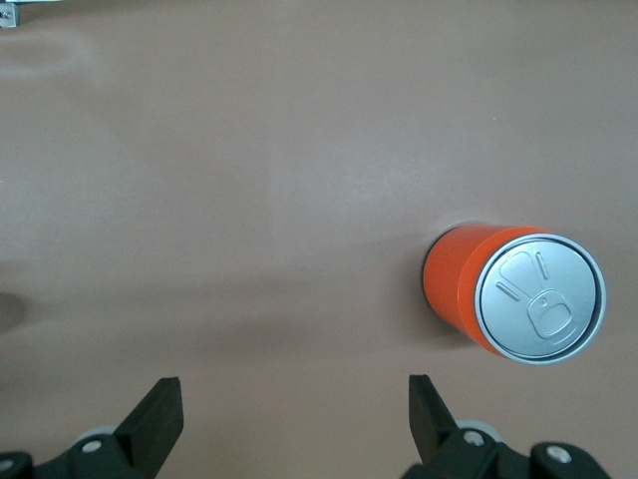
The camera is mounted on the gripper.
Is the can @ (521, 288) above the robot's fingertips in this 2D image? yes
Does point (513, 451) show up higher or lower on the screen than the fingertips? lower
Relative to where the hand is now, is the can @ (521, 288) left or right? right
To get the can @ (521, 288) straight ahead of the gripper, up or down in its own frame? down
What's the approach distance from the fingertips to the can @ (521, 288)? approx. 0.307 metres
